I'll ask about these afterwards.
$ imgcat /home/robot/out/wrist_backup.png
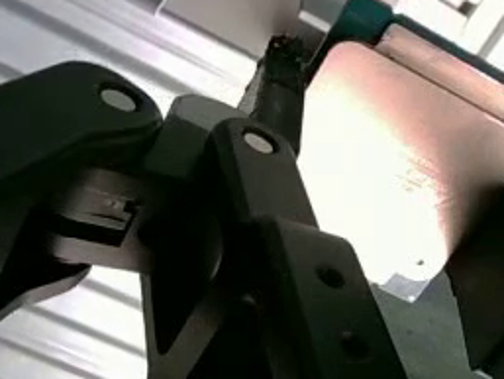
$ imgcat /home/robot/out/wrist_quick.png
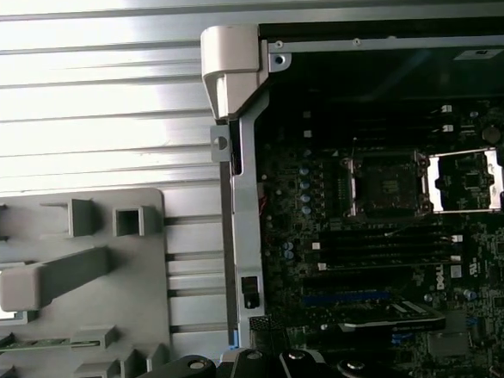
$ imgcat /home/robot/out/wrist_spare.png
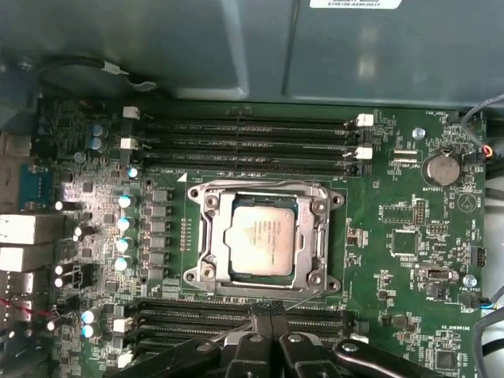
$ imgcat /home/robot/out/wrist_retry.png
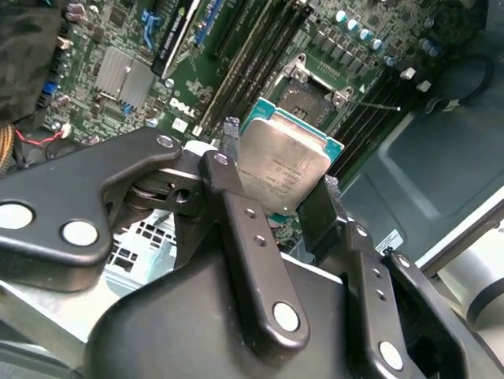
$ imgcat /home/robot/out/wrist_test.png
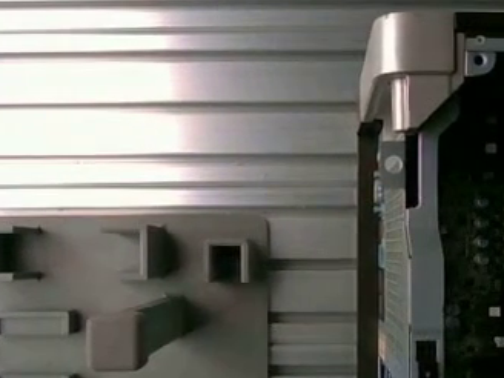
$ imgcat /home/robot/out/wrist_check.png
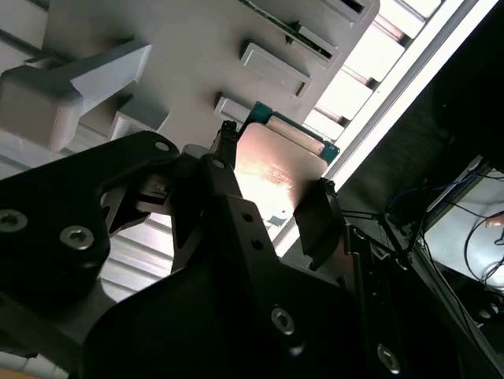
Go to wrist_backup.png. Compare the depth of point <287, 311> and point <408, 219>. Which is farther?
Point <408, 219>, it's more distant.
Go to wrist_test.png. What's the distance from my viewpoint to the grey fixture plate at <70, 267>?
About 46.8 cm from the camera.
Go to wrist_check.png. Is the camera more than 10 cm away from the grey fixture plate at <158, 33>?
yes
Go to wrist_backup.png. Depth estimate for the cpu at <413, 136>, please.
13.8 cm or so.
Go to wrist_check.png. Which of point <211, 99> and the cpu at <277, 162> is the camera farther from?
point <211, 99>
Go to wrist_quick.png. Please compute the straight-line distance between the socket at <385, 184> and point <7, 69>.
I get 43.9 cm.
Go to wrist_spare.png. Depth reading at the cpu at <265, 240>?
About 20.1 cm.
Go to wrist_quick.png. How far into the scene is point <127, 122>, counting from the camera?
Close to 38.1 cm.
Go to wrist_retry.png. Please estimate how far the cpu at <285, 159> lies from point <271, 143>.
They're about 1.0 cm apart.
